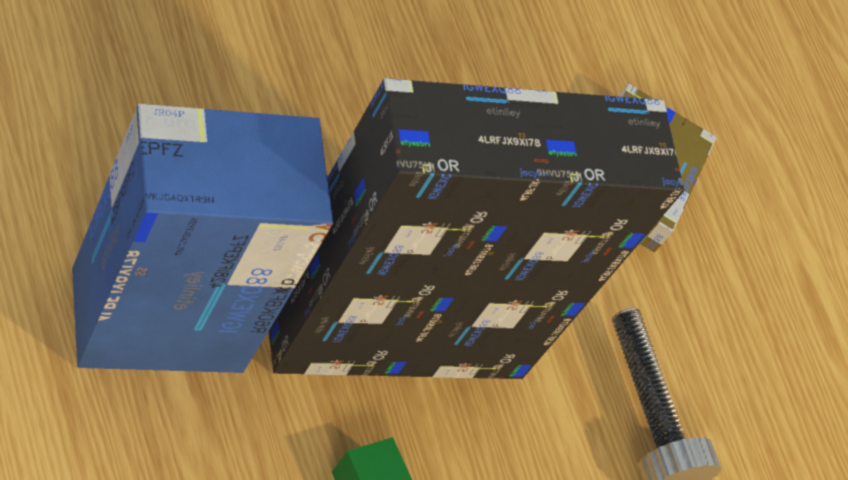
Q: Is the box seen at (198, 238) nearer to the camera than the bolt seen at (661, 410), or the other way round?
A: box
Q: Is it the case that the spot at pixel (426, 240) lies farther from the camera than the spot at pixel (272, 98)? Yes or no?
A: no
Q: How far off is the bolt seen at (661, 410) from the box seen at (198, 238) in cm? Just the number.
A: 34.9
